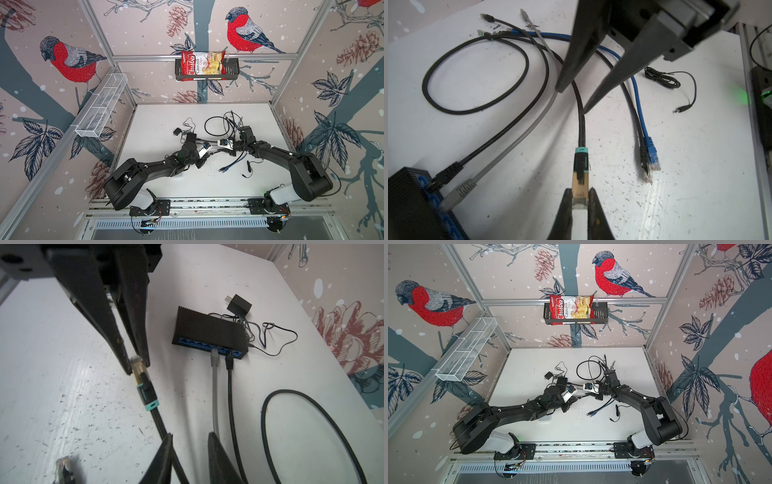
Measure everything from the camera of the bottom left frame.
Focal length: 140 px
**Question:** how far is the plug located at (141, 372) off the gripper centerline, left or right?
**Answer:** left by 4.1cm

**Question:** The plug located at (141, 372): how far in front of the fingers, along the direction the hand points?
**Answer:** 3.6cm

**Question:** in gripper frame, up/down to the plug located at (141, 372)?
**Answer:** up by 2.9cm

